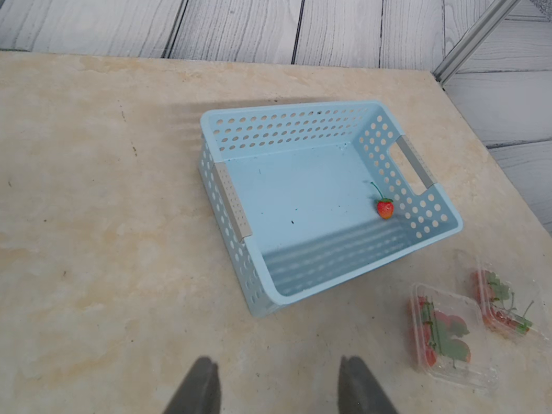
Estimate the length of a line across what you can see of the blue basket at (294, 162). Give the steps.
Actual span ≈ 21.6 cm
Edge pixels: (287, 105), (360, 274)
Span in the image = √((360 - 287)² + (274 - 105)²) = 184 px
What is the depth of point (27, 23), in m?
0.426
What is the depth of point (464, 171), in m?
0.660
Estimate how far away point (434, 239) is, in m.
0.420
